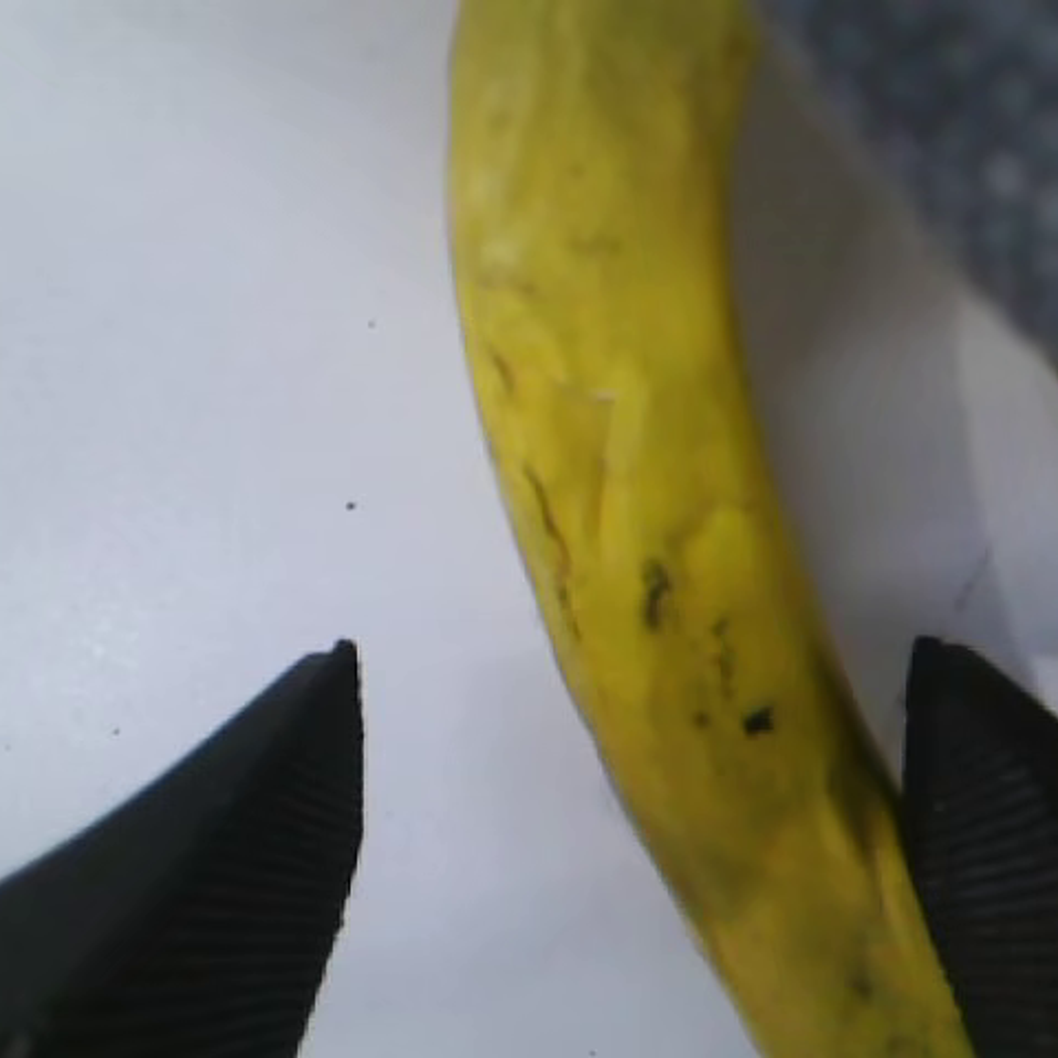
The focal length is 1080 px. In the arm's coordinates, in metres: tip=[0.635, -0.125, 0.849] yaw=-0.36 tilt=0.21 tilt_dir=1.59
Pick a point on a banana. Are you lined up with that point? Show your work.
Banana: pixel (801, 882)
Where the gripper would land: (627, 716)
Gap right in the image ≈ 0.018 m
Gap up in the image ≈ -0.011 m
Image right, in the arm's axes = (cos(yaw), sin(yaw)) = (cos(-0.36), sin(-0.36)) = (0.936, -0.352)
Image up, in the arm's axes = (-sin(yaw), cos(yaw)) = (0.352, 0.936)
Move = gap right × image right + gap up × image up = 0.018 × (0.936, -0.352) + (-0.011) × (0.352, 0.936) = (0.013, -0.017) m
Goal = tip + move = (0.635, -0.125) + (0.013, -0.017) = (0.648, -0.142) m
Distance to move = √(0.013² + (-0.017)²) = 0.021 m
Lined up (within 0.02 m)? 0.021 ≥ 0.02, so no
